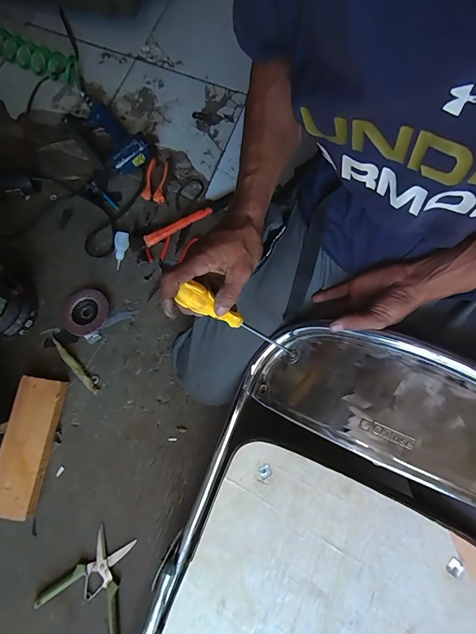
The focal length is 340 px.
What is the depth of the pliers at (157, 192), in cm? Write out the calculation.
Opposite edges: (155, 158), (148, 225)
Real size parallel to the image plane ≈ 14.9 cm
Apparent size = √((155 − 148)² + (225 − 158)²) = 67 px
Distance = focal length × real size ÷ apparent size = 340 × 14.9 ÷ 67 = 75.6 cm
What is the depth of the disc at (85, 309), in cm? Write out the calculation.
Opposite edges: (85, 288), (85, 336)
Real size parallel to the image plane ≈ 9.6 cm
Apparent size = 336 − 288 = 48 px
Distance = focal length × real size ÷ apparent size = 340 × 9.6 ÷ 48 = 68.0 cm
